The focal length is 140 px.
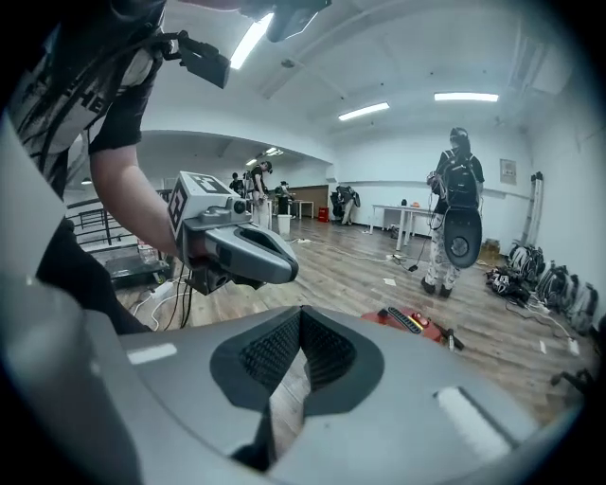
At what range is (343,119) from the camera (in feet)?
9.941

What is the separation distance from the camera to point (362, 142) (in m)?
3.820

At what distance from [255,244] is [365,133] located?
17.015ft

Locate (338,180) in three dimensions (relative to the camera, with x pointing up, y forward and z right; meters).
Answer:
(2.022, 4.743, 1.222)

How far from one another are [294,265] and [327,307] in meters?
1.002

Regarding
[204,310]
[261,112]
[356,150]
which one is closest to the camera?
[204,310]

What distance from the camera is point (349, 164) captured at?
4.318 meters

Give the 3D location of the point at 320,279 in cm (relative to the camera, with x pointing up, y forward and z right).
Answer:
(-42.2, 141.1, 17.1)

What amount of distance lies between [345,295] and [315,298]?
0.273m

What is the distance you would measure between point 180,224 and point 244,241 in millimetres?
85

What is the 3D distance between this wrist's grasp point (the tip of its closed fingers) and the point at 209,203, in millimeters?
160

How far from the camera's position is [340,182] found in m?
4.719

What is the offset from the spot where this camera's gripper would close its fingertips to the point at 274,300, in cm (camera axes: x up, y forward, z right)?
(-41.9, 91.3, -21.5)

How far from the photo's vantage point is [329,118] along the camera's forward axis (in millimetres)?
3312

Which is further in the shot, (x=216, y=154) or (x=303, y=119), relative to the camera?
(x=216, y=154)

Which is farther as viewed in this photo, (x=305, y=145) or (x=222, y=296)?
(x=305, y=145)

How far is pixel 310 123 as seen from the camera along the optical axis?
3.506 meters

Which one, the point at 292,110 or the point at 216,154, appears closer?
the point at 292,110

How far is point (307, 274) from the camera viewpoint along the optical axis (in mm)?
1509

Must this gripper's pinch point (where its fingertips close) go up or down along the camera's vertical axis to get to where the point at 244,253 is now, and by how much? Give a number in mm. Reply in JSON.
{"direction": "up", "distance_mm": 39}

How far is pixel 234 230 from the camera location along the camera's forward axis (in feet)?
0.553

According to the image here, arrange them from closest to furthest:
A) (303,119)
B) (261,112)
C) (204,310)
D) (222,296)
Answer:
(204,310), (222,296), (261,112), (303,119)

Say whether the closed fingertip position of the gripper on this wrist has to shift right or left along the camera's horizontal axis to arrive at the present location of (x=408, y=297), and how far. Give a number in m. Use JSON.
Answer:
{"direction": "right", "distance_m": 0.995}

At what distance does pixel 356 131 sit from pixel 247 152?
13.758ft

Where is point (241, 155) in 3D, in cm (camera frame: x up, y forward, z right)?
(333.4, 507.7, -249.1)

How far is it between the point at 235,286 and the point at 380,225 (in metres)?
4.204

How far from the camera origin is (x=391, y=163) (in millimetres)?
3410
